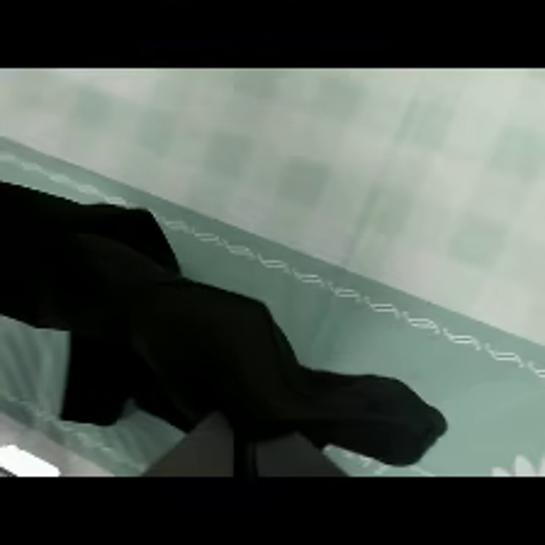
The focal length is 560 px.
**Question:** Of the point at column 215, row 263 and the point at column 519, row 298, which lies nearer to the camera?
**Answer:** The point at column 519, row 298

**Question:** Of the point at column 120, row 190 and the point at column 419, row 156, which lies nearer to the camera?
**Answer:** The point at column 419, row 156

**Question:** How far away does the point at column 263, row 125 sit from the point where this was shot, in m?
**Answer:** Roughly 0.502 metres

